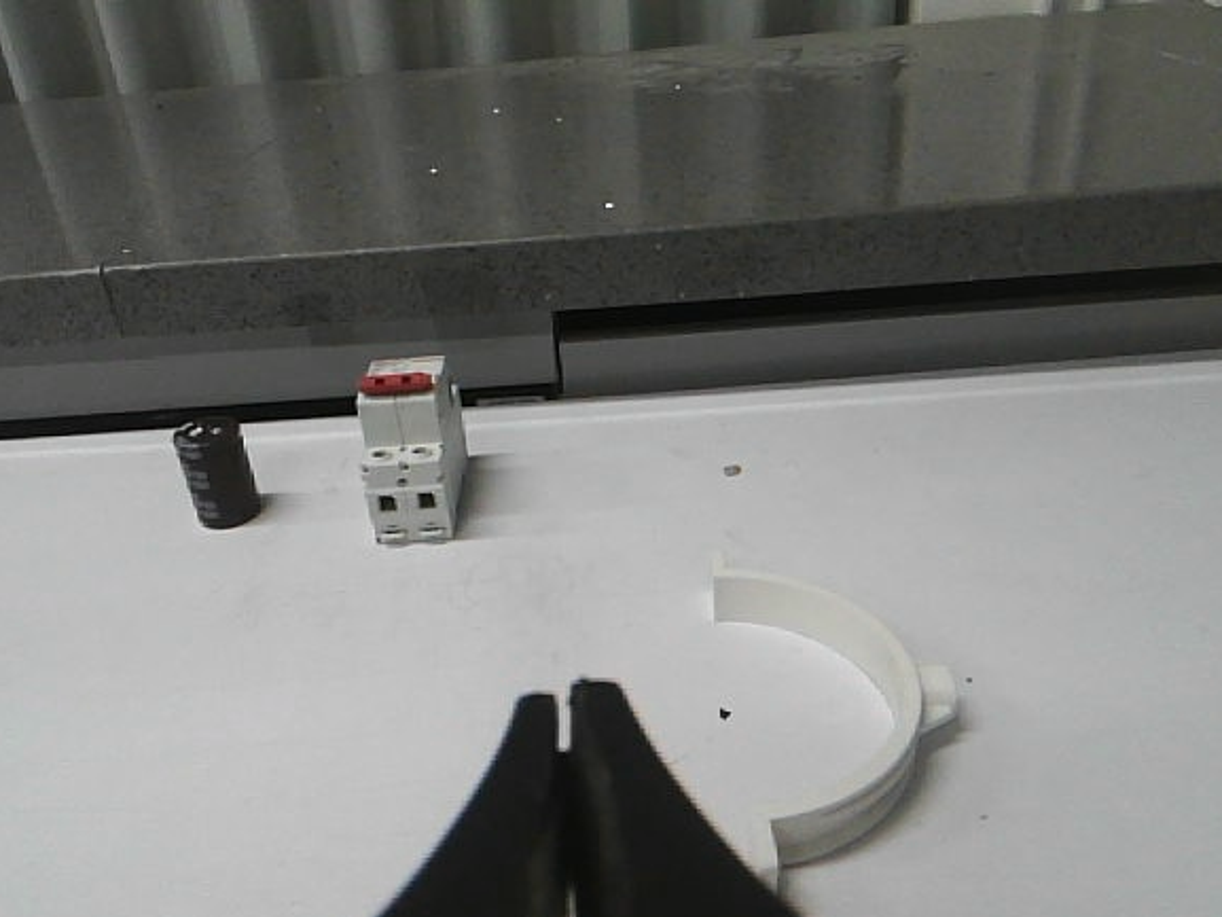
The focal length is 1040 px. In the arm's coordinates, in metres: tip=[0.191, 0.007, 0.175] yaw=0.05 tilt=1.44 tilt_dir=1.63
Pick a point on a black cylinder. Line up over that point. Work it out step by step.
Black cylinder: at (210, 445)
Spot straight below the gripper: below the image
Gap right in the image ≈ -0.174 m
Gap up in the image ≈ 0.340 m
Image right, in the arm's axes = (cos(yaw), sin(yaw)) = (cos(0.05), sin(0.05)) = (0.999, 0.050)
Image up, in the arm's axes = (-sin(yaw), cos(yaw)) = (-0.050, 0.999)
Move = gap right × image right + gap up × image up = -0.174 × (0.999, 0.050) + 0.340 × (-0.050, 0.999) = (-0.191, 0.331) m
Target = tip + move = (0.191, 0.007) + (-0.191, 0.331) = (0.000, 0.338) m
Distance to move = √((-0.191)² + 0.331²) = 0.382 m
Lined up already (within 0.02 m)? 0.382 ≥ 0.02, so no
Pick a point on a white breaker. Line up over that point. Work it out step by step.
White breaker: at (411, 466)
Spot straight below the gripper: below the image
Gap right in the image ≈ -0.079 m
Gap up in the image ≈ 0.313 m
Image right, in the arm's axes = (cos(yaw), sin(yaw)) = (cos(0.05), sin(0.05)) = (0.999, 0.050)
Image up, in the arm's axes = (-sin(yaw), cos(yaw)) = (-0.050, 0.999)
Move = gap right × image right + gap up × image up = -0.079 × (0.999, 0.050) + 0.313 × (-0.050, 0.999) = (-0.095, 0.309) m
Target = tip + move = (0.191, 0.007) + (-0.095, 0.309) = (0.096, 0.316) m
Distance to move = √((-0.095)² + 0.309²) = 0.323 m
Lined up already (within 0.02 m)? 0.323 ≥ 0.02, so no
